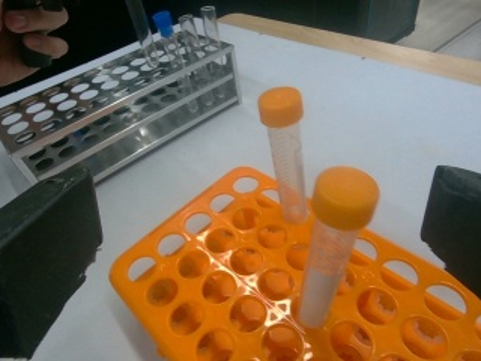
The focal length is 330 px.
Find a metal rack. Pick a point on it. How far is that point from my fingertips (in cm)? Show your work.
Where the fingertips would meet: pixel (262, 199), depth ≈ 11.2 cm
Metal rack: pixel (74, 124), depth ≈ 28.6 cm
Forward = object depth − fingertip depth = 28.6 − 11.2 = 17.4 cm
Right of the fingertips ≈ -15.2 cm
Down from the fingertips ≈ -5.6 cm
Total distance = √(forward² + right² + down²) = √(17.4² + (-15.2)² + (-5.6)²) = 23.8 cm
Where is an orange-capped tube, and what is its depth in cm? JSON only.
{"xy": [346, 190], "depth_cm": 10.4}
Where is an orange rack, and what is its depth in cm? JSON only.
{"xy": [205, 279], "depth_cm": 18.2}
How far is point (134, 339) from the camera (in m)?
0.212
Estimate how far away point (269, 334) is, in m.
0.157
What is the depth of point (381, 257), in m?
0.175
